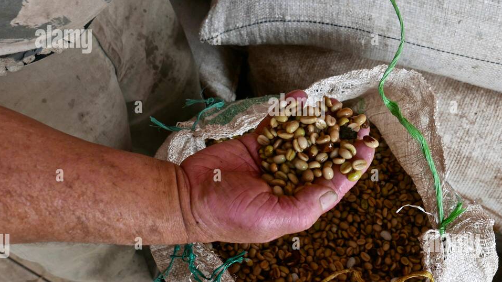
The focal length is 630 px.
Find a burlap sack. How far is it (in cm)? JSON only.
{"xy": [444, 262], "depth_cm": 63.9}
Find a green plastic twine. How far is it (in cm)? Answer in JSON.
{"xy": [196, 276], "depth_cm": 67.1}
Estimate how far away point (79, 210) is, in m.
0.54
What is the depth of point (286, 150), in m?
0.67
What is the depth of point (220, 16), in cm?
78.0
